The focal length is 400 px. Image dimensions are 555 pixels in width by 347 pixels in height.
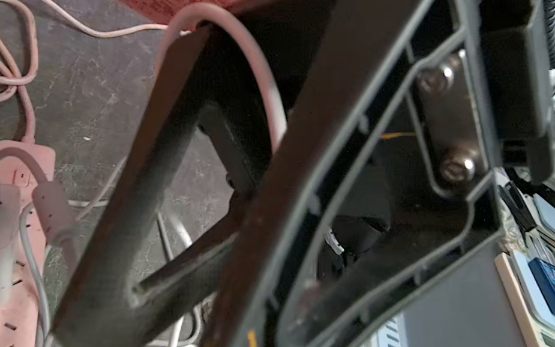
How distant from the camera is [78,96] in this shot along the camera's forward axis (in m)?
0.454

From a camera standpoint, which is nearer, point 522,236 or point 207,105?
point 207,105

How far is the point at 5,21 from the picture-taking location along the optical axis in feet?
1.512

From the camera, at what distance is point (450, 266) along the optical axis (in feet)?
0.292

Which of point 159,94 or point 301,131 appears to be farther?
point 159,94

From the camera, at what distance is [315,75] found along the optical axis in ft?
0.248

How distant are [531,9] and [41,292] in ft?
1.051

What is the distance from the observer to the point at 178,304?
0.101m

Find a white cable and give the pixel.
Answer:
(261, 75)

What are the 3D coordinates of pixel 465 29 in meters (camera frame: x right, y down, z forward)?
(0.036, -0.026, 0.074)

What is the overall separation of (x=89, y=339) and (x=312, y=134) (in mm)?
59

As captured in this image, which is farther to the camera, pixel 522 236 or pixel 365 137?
pixel 522 236

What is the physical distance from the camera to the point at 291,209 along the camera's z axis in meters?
0.063

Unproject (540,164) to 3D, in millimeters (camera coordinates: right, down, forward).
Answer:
(68, -2, 103)

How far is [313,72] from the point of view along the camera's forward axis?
0.077 meters

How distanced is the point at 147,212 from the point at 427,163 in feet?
0.207

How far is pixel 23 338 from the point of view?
0.880 ft
